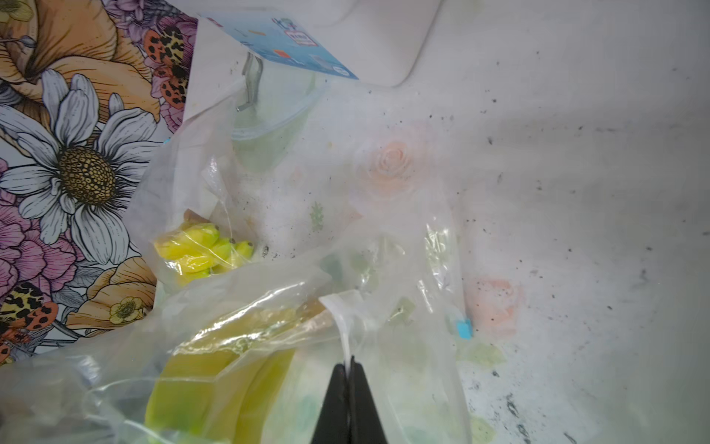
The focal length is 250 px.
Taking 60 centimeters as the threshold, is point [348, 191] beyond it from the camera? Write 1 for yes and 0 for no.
0
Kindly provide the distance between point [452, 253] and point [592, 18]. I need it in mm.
~180 millimeters
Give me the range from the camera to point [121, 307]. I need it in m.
~0.558 meters
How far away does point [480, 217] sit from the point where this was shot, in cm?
~20.6 centimeters
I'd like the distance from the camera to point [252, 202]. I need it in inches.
~15.3 inches
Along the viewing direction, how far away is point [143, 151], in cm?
~53.1 centimeters
